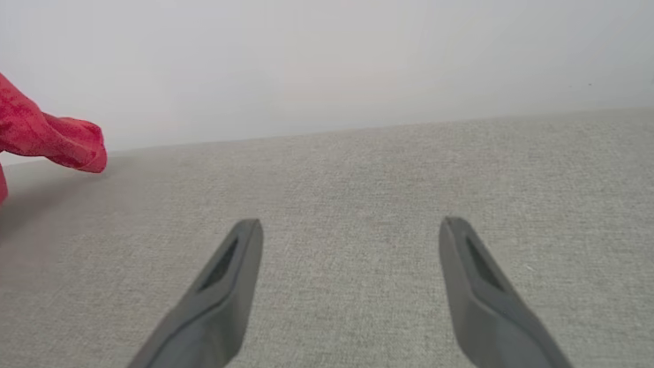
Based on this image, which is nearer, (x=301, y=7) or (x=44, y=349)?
(x=44, y=349)

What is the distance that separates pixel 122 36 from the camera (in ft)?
1.82

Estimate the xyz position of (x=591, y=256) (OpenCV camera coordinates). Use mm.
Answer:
(125, 34, 204)

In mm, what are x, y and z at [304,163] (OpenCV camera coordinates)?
(-18, -16, 344)

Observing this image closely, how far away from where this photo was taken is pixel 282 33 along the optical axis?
0.51 metres

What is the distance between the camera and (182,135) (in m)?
0.62

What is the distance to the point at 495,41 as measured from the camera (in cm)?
45.9

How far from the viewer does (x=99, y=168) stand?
1.391 ft

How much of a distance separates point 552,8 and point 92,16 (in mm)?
543

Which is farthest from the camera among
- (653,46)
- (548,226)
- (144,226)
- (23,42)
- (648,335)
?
(23,42)

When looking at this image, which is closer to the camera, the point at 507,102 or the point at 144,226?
the point at 144,226

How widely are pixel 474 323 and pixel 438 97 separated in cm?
45.9

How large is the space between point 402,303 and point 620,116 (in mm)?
224

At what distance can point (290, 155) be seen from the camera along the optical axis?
0.36m

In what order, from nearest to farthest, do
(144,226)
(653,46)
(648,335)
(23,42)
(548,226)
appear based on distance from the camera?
1. (648,335)
2. (548,226)
3. (144,226)
4. (653,46)
5. (23,42)

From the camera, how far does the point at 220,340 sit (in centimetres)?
8.2

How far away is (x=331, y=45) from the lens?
0.50 metres

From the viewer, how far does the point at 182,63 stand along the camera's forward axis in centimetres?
55.8

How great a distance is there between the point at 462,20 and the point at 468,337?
0.44 metres

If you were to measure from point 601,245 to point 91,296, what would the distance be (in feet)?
0.93

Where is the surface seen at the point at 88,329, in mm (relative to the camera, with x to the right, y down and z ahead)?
(-131, 80, 247)

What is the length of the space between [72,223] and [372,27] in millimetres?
350

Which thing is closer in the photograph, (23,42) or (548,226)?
(548,226)
